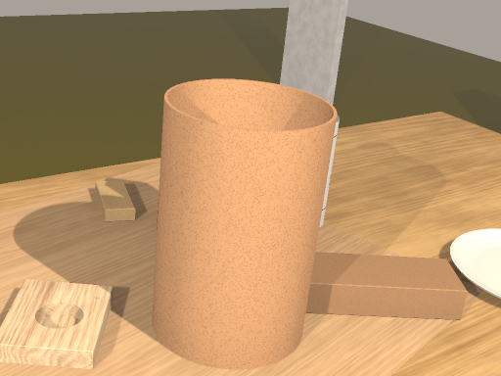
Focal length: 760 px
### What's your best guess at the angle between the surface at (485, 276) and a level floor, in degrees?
1

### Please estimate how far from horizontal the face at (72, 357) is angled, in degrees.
90

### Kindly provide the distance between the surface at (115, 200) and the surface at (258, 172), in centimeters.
33.8

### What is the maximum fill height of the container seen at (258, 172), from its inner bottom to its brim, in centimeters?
19.6

